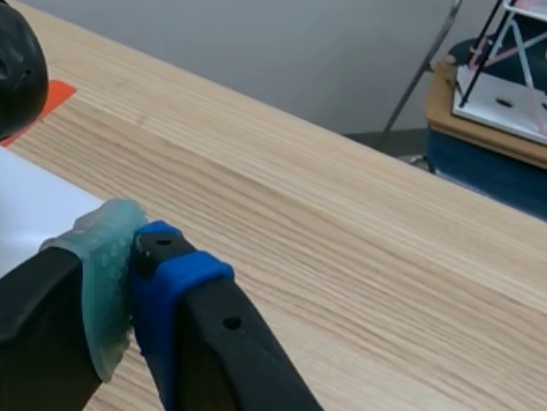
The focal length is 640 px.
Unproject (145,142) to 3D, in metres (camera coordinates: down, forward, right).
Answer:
(-0.039, 0.388, -0.079)

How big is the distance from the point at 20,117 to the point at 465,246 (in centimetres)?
27.1

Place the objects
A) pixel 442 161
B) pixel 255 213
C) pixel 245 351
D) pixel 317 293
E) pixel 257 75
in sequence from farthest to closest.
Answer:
pixel 257 75 > pixel 442 161 > pixel 255 213 > pixel 317 293 > pixel 245 351

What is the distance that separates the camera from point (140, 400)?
263 mm

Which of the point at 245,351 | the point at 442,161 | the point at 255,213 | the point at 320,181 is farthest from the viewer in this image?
the point at 442,161

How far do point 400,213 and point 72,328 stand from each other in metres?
0.308

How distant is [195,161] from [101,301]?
0.279 m

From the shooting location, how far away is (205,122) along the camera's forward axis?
415 mm

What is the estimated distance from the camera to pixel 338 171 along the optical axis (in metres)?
0.407

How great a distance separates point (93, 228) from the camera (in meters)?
0.114

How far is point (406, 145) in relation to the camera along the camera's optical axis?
1430 millimetres

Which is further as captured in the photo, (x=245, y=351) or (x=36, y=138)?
(x=36, y=138)

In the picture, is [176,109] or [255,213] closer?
[255,213]

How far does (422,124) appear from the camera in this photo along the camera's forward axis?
1374 mm

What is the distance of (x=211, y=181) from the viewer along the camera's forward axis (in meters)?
0.375

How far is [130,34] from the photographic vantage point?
45.20 inches

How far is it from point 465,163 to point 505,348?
0.738m

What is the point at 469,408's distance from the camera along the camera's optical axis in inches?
11.82

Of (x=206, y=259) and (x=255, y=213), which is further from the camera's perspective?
(x=255, y=213)

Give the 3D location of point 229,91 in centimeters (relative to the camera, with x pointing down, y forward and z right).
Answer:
(-7.9, 44.8, -3.2)

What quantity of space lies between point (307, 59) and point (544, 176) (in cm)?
51.7

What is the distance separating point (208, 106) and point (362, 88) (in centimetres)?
101.1

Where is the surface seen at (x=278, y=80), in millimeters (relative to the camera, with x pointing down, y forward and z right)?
(-259, 1349, 7)
